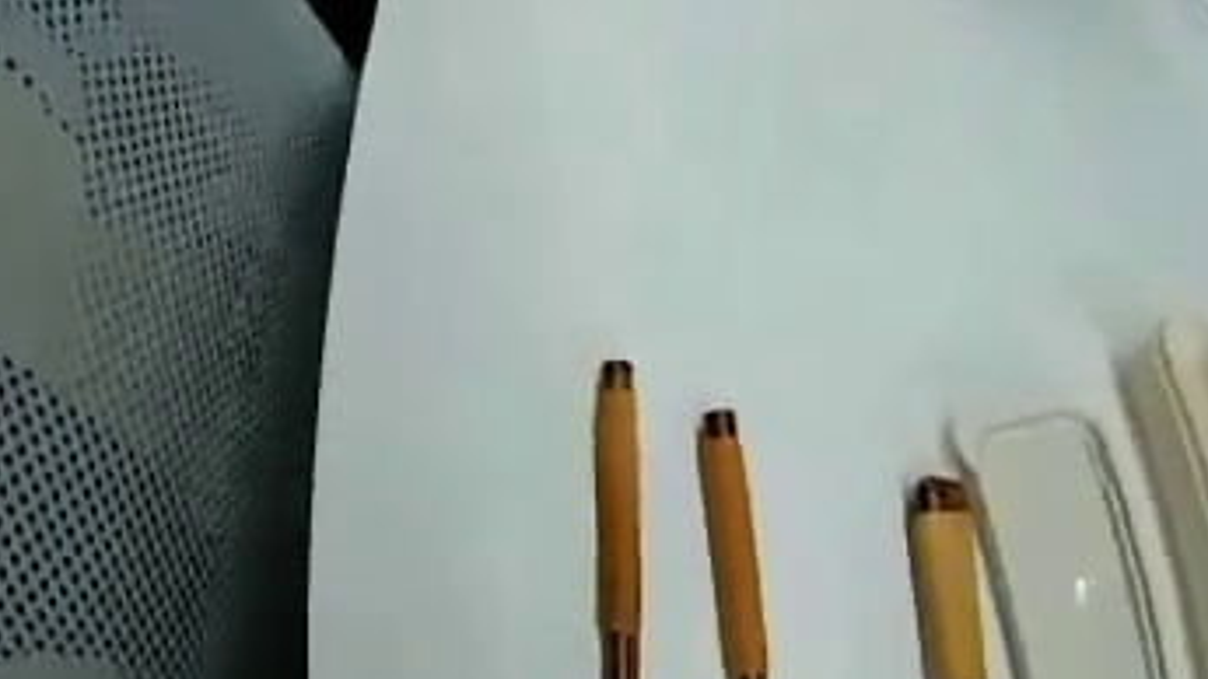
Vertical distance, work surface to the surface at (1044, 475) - 0 millimetres.
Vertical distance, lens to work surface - 160 millimetres.
